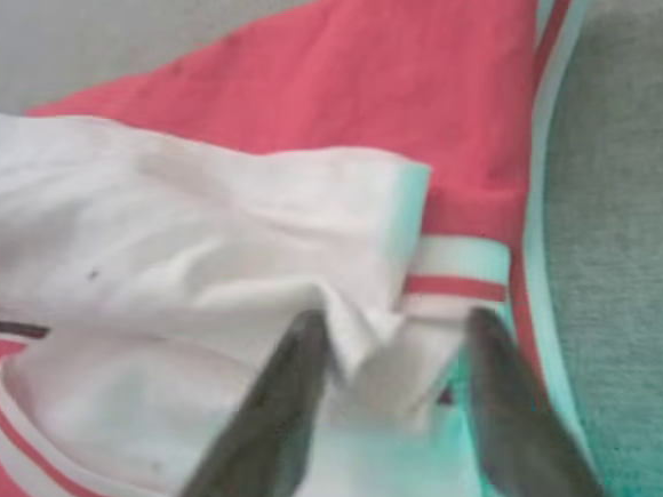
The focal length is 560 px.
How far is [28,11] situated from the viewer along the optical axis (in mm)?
311

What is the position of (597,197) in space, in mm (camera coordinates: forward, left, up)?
(110, -54, 10)

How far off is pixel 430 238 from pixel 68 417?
10.3 centimetres

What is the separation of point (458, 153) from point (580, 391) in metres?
0.052

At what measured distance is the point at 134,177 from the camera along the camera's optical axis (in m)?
0.127

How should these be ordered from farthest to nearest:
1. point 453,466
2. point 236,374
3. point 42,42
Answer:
point 42,42, point 236,374, point 453,466

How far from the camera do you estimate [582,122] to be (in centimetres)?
11.8

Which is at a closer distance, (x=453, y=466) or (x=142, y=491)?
(x=453, y=466)

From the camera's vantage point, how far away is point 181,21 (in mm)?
217

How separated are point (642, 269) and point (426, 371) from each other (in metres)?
0.045

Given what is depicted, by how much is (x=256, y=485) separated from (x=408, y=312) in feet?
0.149

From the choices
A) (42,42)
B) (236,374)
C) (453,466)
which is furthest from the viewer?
(42,42)

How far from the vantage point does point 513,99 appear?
0.365 ft

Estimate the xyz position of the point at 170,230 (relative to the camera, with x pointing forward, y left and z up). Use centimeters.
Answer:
(11.9, 3.3, 0.4)

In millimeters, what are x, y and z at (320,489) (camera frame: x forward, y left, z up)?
(110, 2, -48)

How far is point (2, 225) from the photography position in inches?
5.06

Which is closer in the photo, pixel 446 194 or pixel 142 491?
pixel 446 194

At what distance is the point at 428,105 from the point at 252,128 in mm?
46

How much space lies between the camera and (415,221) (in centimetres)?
10.9

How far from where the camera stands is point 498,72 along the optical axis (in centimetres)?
11.2

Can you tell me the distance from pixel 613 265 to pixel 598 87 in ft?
0.136

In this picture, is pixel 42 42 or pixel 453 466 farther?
pixel 42 42

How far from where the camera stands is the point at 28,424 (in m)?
0.150
